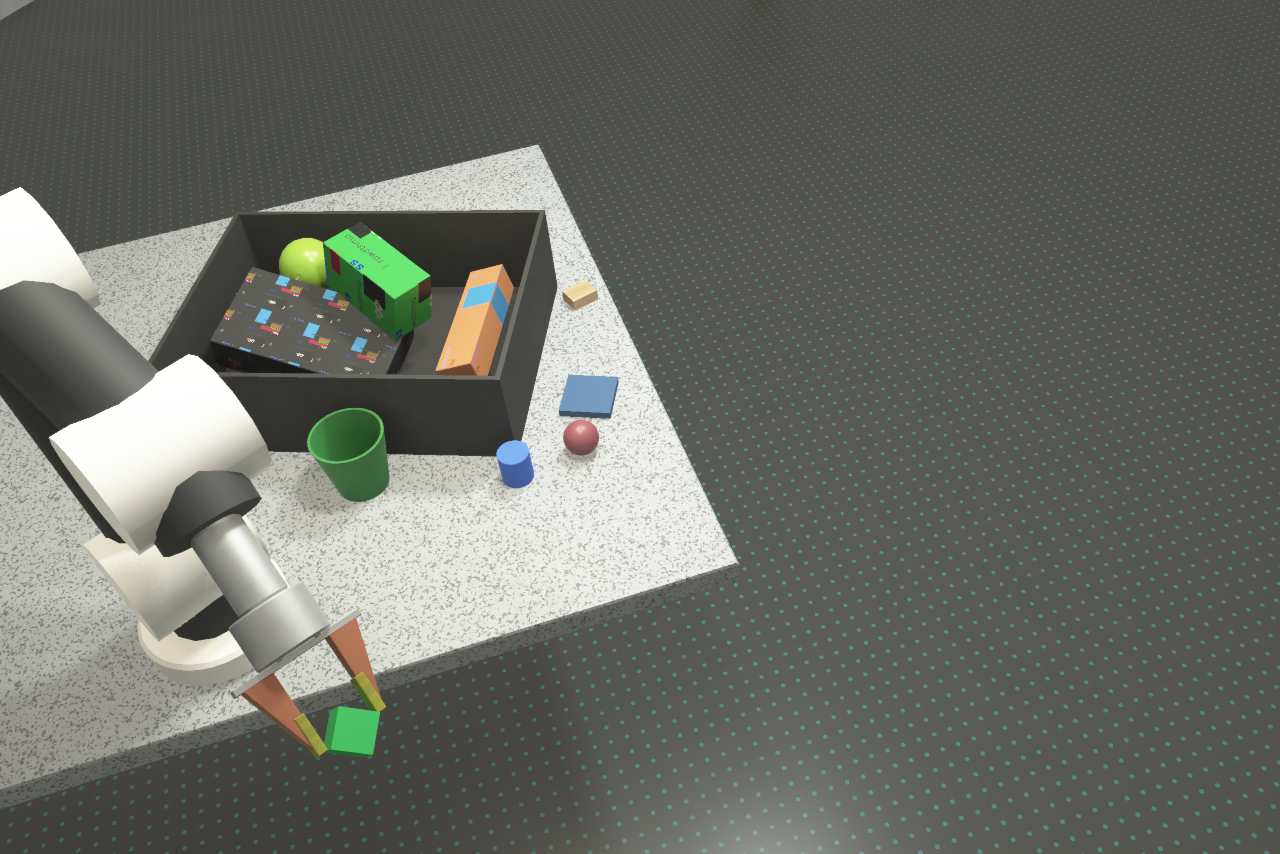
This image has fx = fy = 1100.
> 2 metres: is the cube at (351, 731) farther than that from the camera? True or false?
false
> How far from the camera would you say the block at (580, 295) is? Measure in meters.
1.40
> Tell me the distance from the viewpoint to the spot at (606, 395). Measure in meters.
1.27
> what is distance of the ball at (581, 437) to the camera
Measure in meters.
1.20
